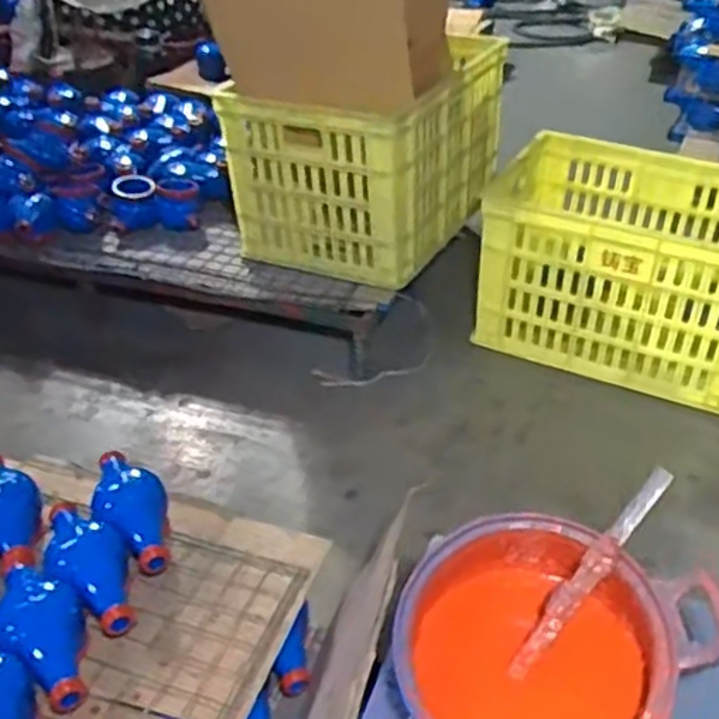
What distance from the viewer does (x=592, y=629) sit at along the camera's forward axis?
62.4 centimetres

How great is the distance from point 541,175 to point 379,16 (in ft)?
1.882

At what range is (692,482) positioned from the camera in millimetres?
1255

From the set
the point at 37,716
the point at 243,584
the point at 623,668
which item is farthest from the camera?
the point at 243,584

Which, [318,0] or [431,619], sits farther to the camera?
[318,0]

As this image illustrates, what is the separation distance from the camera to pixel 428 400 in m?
1.435

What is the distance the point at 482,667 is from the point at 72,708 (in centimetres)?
45.8

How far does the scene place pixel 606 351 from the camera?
1.425 metres

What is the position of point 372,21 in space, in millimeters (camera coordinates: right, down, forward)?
(21, -528, 1261)

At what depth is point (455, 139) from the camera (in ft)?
4.953

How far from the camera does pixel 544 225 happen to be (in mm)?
1363

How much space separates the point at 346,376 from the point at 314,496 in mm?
330

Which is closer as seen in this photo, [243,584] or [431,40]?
[243,584]

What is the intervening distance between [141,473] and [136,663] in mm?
227

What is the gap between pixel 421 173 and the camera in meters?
1.393

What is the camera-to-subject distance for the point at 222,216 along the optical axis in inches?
67.28

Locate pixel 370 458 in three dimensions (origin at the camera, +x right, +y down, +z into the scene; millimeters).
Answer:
(20, 161, 1305)

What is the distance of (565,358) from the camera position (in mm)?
1466

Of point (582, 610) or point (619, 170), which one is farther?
point (619, 170)

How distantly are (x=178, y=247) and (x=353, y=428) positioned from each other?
0.556 metres

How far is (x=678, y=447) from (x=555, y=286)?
1.143 ft

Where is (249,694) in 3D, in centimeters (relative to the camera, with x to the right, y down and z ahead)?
(-11.5, 35.3, 84.6)

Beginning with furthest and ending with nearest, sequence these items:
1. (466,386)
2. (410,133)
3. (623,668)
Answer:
1. (466,386)
2. (410,133)
3. (623,668)
